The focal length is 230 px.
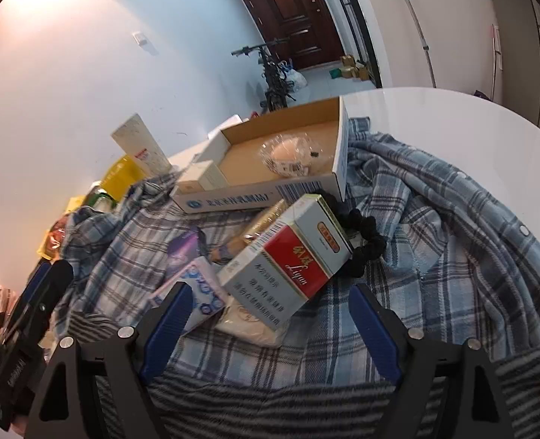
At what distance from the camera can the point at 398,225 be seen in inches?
7.13

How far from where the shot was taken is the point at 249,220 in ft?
0.928

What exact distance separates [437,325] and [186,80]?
1705 mm

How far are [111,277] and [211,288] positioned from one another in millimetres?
275

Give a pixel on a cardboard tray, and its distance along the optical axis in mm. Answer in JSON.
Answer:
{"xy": [340, 148], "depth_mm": 229}

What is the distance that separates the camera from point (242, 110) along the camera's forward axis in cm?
203.2

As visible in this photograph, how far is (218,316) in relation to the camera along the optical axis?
20.8 centimetres

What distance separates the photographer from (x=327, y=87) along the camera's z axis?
2.480 m

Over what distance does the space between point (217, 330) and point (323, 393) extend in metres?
0.121

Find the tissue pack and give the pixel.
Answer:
(194, 291)

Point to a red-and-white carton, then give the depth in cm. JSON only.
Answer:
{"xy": [288, 261], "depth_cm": 15.1}

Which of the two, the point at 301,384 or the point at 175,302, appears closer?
the point at 175,302

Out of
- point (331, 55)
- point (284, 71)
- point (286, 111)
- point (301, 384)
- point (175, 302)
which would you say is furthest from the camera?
point (331, 55)

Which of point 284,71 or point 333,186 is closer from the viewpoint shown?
point 333,186

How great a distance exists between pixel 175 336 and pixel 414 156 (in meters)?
0.266

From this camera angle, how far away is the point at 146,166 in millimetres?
484

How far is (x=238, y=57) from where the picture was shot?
209.3 cm

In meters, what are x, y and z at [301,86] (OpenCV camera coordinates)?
(0.412, -1.738, 2.651)

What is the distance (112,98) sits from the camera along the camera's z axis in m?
0.783

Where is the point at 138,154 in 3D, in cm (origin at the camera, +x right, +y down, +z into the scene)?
(-30.3, -15.2, 45.8)

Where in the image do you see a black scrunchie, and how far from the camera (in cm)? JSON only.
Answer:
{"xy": [363, 243], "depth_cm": 17.8}
